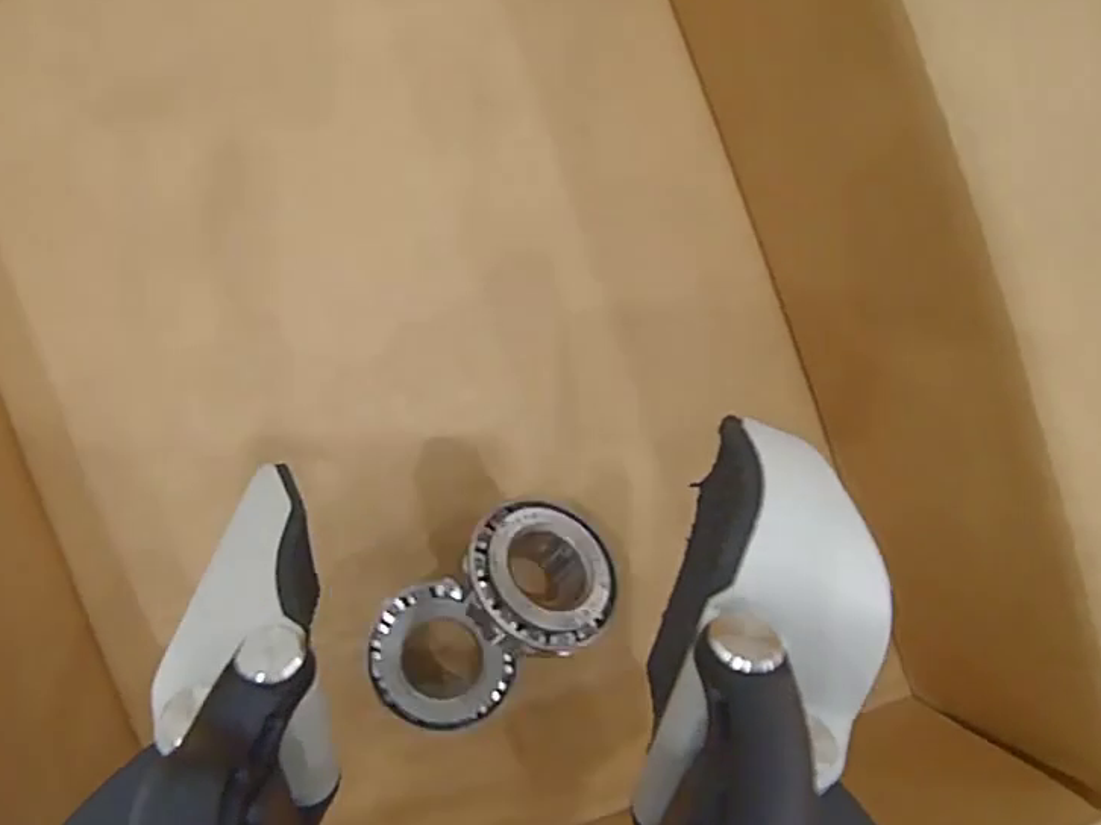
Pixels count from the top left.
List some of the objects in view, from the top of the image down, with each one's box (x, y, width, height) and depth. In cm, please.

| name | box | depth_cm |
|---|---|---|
| metal roller bearing | [466, 500, 150, 155] | 18.0 |
| metal roller bearing | [367, 578, 149, 153] | 18.0 |

